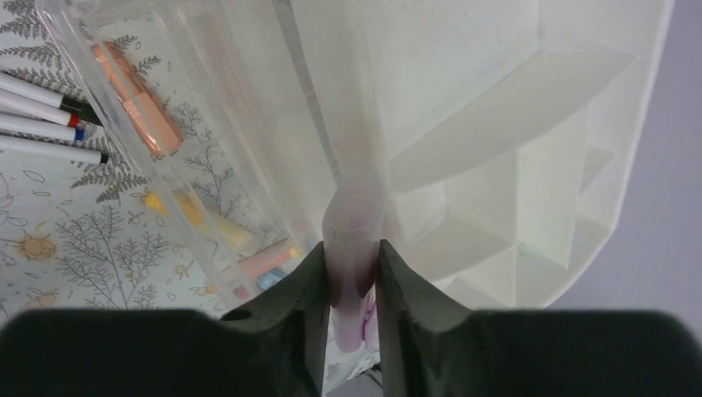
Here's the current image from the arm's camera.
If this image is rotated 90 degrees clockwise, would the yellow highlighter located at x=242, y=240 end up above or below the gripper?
above
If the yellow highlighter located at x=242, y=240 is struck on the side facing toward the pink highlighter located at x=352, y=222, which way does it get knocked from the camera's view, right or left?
left
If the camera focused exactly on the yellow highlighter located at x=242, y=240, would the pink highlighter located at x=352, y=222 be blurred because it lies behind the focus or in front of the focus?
in front of the focus
